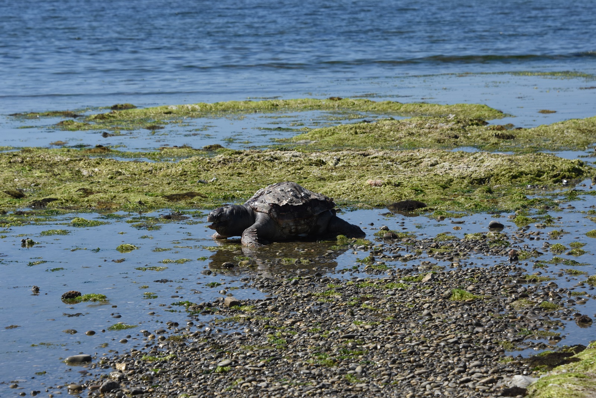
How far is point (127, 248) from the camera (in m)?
20.094
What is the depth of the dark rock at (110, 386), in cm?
1168.0
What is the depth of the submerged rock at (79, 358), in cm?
1283.6
